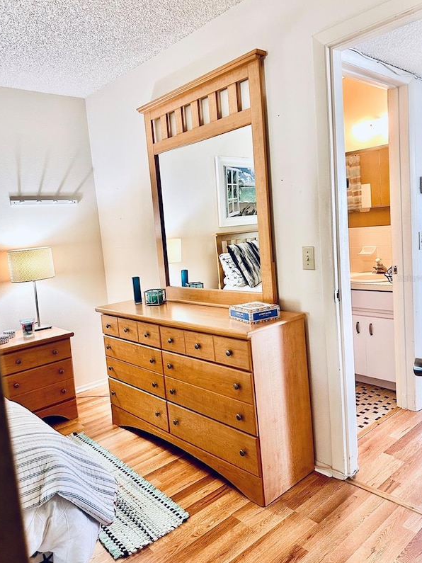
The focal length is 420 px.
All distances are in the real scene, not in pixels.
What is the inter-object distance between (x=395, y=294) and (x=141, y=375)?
6.05ft

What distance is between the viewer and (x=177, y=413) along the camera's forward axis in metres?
2.54

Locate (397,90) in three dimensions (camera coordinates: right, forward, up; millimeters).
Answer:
(1245, 2821, 1276)

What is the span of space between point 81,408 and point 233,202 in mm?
2164

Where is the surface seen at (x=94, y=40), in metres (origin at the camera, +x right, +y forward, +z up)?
(-0.74, 2.67, 1.53)

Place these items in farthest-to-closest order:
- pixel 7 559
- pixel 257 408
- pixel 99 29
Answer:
pixel 99 29 → pixel 257 408 → pixel 7 559

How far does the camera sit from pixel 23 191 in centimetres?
347

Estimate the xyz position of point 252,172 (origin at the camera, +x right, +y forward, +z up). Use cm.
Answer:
(23, 239, 62)

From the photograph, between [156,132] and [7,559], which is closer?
[7,559]

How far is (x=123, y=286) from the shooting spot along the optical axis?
3.78m

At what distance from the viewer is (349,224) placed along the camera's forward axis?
3831 millimetres

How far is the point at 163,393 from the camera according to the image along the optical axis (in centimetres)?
263

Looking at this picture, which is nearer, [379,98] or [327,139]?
[327,139]

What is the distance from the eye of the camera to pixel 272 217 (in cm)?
237

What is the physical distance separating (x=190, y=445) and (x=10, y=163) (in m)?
2.59

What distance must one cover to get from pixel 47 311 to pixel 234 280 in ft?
6.18

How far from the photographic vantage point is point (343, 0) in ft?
6.20

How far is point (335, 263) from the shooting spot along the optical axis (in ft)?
6.98

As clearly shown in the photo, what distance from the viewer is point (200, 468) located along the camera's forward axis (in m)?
2.48

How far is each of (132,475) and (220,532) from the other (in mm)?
696

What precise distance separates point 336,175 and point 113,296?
2.50 m

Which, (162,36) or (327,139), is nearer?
(327,139)

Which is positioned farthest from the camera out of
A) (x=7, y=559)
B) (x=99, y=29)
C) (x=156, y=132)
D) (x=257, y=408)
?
(x=156, y=132)
